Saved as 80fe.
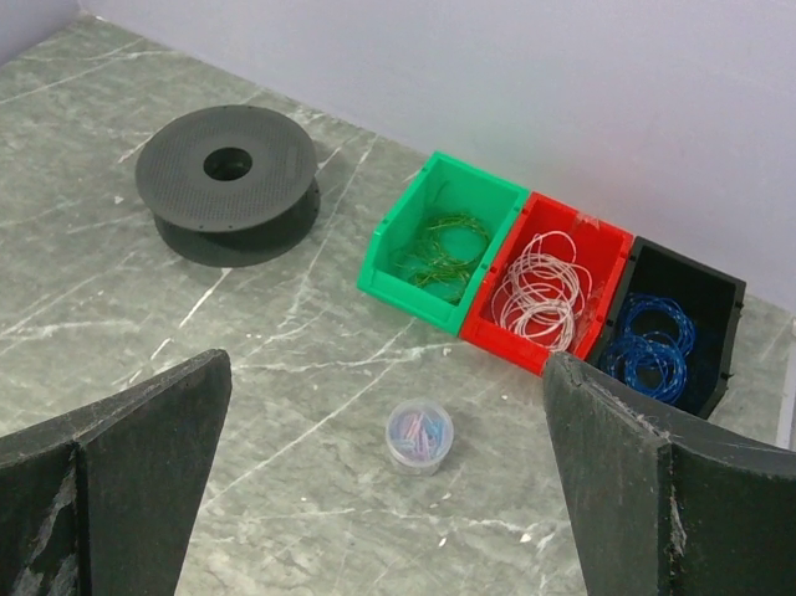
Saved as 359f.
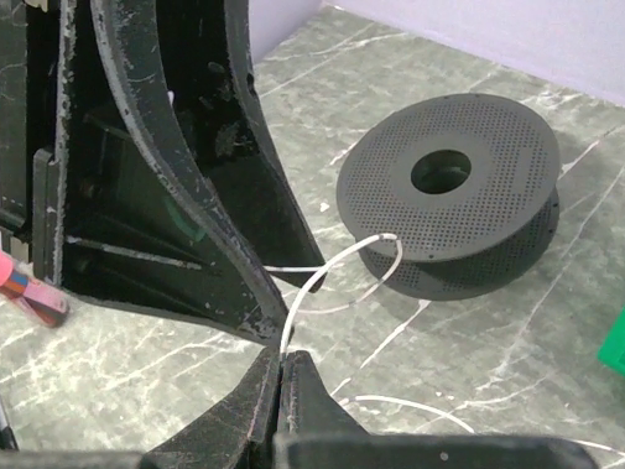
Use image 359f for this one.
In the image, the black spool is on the right.
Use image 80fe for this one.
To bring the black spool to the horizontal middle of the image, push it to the right.
